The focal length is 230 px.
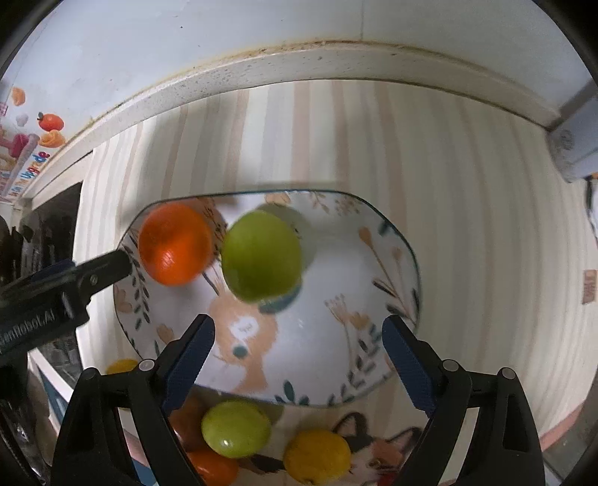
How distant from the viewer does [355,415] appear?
0.166 metres

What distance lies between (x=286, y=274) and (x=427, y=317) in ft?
0.406

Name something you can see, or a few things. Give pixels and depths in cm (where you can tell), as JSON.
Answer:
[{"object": "yellow fruit", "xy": [318, 454]}, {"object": "smaller green fruit", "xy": [235, 427], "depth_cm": 13.8}]

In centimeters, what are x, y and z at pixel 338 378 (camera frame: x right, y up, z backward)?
(3.1, -9.5, -15.6)

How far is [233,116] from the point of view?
0.668 ft

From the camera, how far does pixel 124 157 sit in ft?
0.754

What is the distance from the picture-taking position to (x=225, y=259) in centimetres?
14.1

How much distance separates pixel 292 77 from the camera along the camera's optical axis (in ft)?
0.628

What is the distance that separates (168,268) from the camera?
0.147 m

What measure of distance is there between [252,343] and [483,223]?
0.230 meters

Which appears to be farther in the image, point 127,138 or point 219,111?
point 127,138

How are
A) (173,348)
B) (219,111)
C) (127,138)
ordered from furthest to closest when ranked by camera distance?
(127,138) → (219,111) → (173,348)

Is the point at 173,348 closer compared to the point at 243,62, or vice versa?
the point at 173,348

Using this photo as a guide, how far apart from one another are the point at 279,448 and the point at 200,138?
333mm

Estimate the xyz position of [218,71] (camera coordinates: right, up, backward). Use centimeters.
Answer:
(-8.2, 18.9, -17.3)

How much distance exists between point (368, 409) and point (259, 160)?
0.803 feet

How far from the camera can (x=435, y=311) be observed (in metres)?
0.162

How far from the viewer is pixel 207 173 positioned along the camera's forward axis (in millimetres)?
203
